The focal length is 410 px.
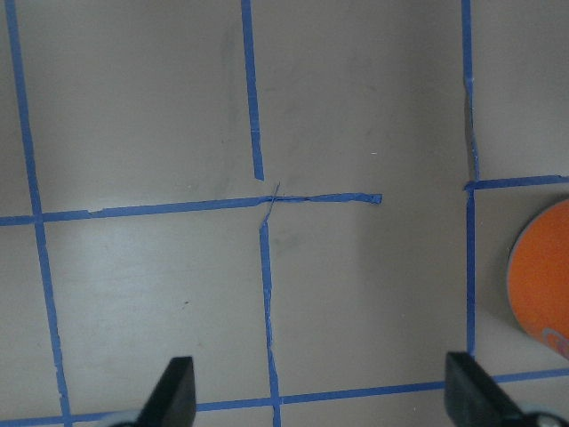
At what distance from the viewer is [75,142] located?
443 mm

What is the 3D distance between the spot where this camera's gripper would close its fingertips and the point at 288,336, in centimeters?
33.5

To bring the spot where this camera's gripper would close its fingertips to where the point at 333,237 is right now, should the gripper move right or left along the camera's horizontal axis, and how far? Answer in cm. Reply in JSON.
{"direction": "right", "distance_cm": 4.3}

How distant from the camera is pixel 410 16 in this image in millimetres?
443

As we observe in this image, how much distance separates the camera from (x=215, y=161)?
1.486 ft

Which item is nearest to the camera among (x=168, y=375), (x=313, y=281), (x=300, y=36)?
(x=168, y=375)

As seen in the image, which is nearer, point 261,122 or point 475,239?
point 261,122

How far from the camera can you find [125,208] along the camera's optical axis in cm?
45.5

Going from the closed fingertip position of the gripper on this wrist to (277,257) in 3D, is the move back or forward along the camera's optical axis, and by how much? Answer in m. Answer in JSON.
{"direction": "forward", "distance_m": 0.310}

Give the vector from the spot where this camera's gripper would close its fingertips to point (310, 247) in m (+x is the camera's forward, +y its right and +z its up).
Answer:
(0.311, 0.016, 0.020)

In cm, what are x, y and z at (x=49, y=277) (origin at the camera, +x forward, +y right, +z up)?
(46.1, -26.4, -7.0)

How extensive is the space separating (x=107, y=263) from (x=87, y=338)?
0.09 meters

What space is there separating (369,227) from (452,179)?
10.9 cm

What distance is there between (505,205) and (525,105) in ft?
0.37

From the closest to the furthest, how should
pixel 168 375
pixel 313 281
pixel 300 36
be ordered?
1. pixel 168 375
2. pixel 300 36
3. pixel 313 281

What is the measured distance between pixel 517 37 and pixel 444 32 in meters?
0.08

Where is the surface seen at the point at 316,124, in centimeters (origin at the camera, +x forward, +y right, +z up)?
(45.3, 3.3, 9.9)

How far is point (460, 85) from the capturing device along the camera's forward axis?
0.46m

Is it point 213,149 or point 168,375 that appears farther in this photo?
point 213,149

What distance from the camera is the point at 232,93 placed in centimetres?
44.4

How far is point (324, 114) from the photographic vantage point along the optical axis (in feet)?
1.48

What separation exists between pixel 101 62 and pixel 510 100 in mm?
447

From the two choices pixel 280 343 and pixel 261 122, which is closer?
pixel 261 122

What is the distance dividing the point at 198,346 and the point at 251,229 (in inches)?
5.96

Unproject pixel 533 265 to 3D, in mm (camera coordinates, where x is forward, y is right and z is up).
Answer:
(439, 265, -54)

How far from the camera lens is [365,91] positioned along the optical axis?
451 mm

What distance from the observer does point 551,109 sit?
0.46 metres
